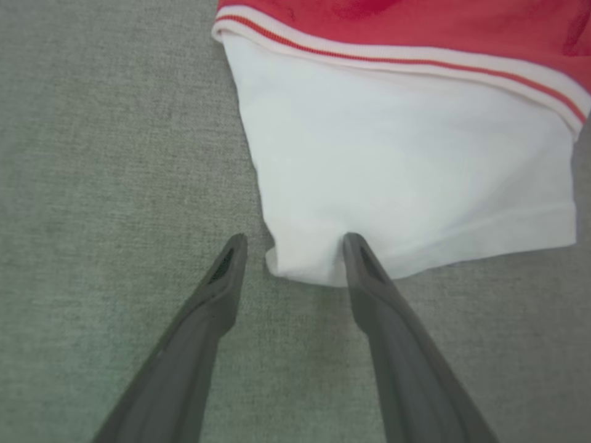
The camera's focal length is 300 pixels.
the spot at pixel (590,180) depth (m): 0.147
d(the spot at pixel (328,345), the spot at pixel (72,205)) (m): 0.104
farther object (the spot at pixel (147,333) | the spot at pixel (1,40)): spot at pixel (1,40)
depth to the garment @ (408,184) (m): 0.121
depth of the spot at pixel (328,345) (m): 0.106
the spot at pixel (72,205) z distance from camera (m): 0.102
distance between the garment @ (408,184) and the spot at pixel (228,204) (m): 0.072
